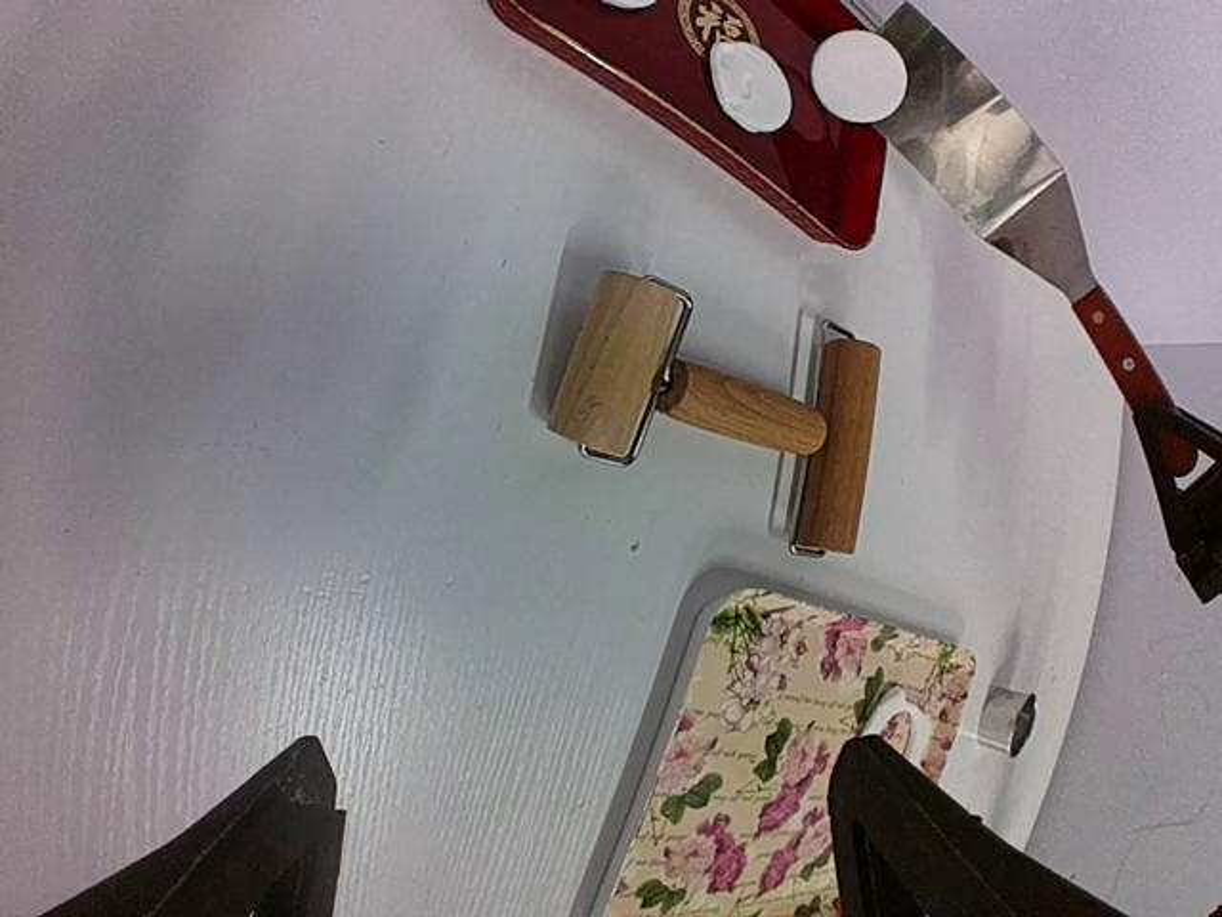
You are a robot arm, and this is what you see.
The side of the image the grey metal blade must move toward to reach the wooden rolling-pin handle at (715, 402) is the left.
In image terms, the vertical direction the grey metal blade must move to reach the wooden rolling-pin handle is down.
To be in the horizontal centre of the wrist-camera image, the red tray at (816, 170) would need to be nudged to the left.
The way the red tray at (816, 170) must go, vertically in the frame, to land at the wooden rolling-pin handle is down.
